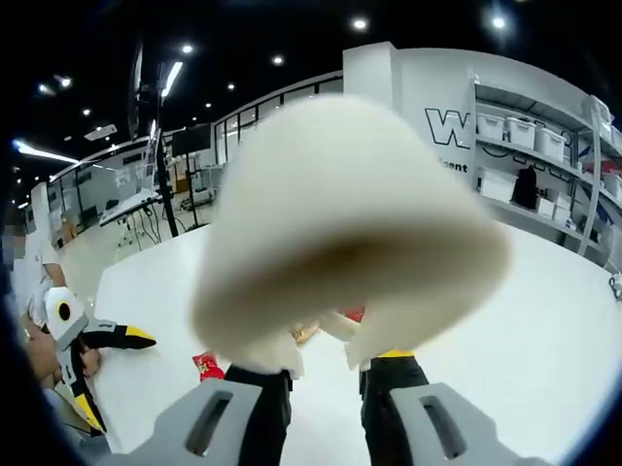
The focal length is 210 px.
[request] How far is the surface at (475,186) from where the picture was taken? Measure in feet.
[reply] 5.4 ft.
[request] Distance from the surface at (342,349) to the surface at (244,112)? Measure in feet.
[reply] 19.0 ft.
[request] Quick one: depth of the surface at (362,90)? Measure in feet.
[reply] 6.6 ft.
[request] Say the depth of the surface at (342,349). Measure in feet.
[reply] 0.7 ft.
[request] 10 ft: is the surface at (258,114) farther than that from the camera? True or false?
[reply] True.
